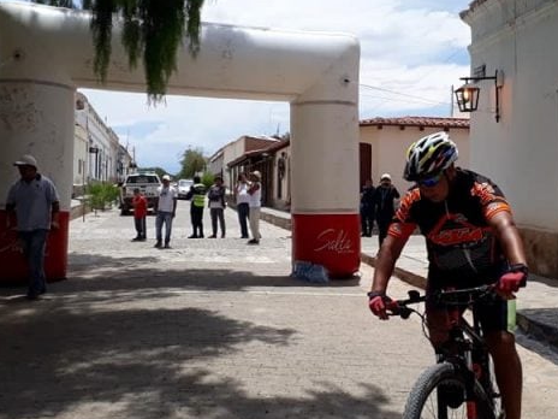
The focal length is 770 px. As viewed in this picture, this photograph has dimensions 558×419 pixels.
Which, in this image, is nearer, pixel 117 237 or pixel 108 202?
pixel 117 237

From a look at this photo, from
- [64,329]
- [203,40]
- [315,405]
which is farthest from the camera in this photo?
[203,40]

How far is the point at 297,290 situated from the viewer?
35.2 ft

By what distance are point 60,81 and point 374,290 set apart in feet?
26.4

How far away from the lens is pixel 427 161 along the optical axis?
3458mm

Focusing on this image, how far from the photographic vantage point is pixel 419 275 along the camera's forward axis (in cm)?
1149

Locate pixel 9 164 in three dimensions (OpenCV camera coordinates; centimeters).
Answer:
(-347, -58, 1032)

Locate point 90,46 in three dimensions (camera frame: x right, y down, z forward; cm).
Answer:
(-245, -214, 1036)

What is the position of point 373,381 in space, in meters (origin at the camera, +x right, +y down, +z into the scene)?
(0.73, 1.31, 5.92)

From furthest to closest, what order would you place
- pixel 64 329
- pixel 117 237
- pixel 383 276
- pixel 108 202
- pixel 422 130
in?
pixel 108 202
pixel 422 130
pixel 117 237
pixel 64 329
pixel 383 276

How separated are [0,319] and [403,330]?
4.21 m

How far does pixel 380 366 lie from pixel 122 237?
15.1 metres

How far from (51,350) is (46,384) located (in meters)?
1.12

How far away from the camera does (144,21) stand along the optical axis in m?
8.67

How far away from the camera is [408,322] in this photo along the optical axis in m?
8.64

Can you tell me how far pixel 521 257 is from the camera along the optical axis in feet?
10.9

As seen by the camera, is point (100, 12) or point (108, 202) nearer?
point (100, 12)

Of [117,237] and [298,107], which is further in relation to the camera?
[117,237]

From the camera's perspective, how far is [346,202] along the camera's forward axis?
11525mm

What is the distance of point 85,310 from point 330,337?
299cm

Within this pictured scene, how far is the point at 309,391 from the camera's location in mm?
5576

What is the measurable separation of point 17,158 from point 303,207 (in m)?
4.03

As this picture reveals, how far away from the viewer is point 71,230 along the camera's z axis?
2299 centimetres
